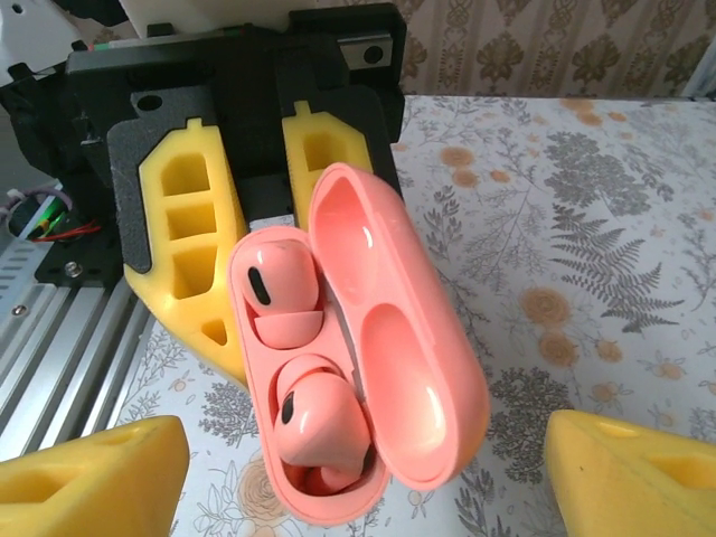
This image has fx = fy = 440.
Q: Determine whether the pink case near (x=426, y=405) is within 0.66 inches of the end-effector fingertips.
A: No
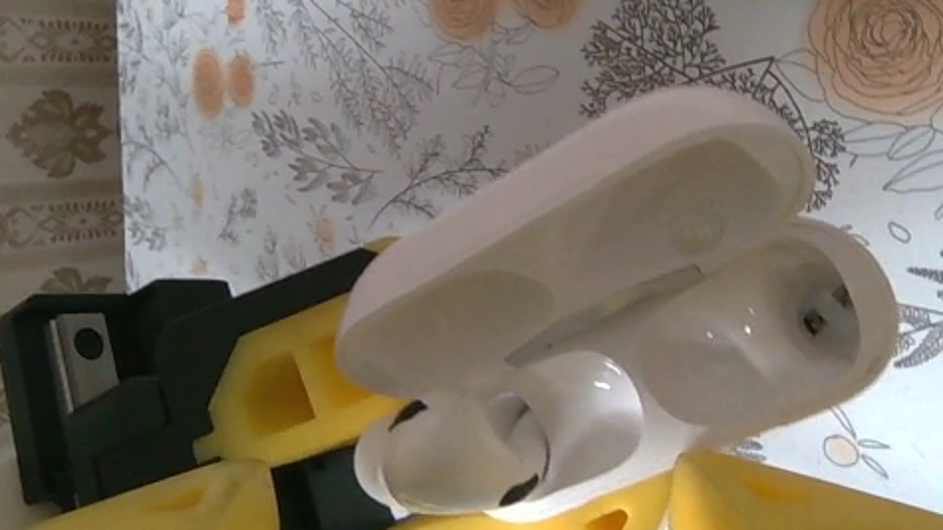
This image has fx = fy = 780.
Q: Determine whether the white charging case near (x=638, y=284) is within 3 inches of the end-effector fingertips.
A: Yes
